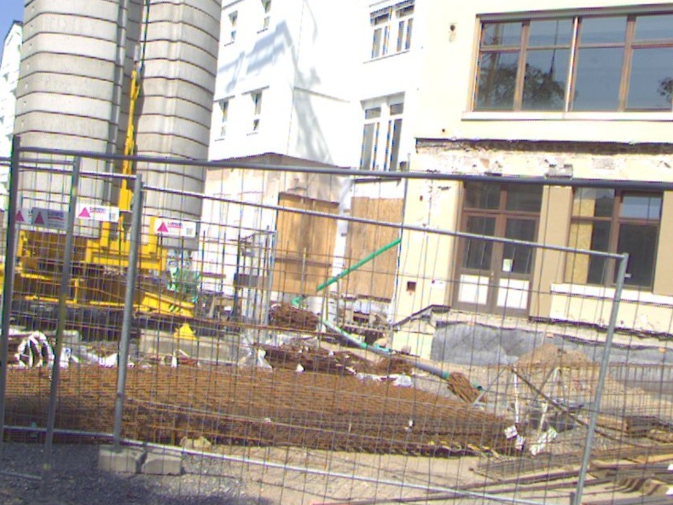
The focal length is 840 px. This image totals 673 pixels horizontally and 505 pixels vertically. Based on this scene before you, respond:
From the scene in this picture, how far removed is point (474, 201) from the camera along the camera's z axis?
2777 cm

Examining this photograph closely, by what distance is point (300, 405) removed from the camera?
7.85 m

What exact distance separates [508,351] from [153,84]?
1245 centimetres

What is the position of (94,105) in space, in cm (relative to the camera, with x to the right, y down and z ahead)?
(-354, -205, 1228)

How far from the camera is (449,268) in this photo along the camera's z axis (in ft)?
75.4

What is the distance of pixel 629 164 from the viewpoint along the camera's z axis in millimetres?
21001

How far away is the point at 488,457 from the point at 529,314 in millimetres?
14025

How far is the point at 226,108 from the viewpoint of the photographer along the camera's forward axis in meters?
38.9

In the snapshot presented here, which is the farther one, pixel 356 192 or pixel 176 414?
pixel 356 192

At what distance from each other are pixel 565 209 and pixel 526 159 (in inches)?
64.2

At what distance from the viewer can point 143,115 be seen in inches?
522

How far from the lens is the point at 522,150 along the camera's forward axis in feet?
73.6

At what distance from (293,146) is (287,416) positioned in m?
27.6

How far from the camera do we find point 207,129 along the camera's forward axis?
13.8m

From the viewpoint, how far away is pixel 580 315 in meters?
21.2

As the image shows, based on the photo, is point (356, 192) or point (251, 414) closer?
point (251, 414)

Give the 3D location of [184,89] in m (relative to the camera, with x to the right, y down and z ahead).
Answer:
(-2.38, -2.44, 13.20)

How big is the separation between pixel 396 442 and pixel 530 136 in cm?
1549

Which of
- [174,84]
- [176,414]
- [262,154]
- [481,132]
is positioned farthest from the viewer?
[262,154]

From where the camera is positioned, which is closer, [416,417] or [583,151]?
[416,417]

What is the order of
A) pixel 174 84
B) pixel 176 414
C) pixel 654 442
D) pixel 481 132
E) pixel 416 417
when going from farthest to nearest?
pixel 481 132 > pixel 174 84 > pixel 654 442 > pixel 416 417 > pixel 176 414

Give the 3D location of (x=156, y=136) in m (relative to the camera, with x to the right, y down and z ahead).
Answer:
(-2.80, -1.72, 13.09)

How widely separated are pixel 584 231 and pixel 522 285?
206 centimetres
